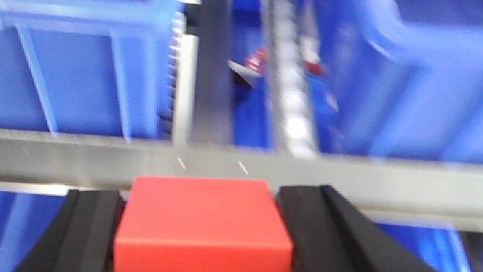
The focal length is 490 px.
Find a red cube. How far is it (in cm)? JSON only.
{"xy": [202, 246], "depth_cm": 8.9}
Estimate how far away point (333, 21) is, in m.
0.50
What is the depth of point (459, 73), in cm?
36.8
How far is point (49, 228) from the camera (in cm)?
9.5
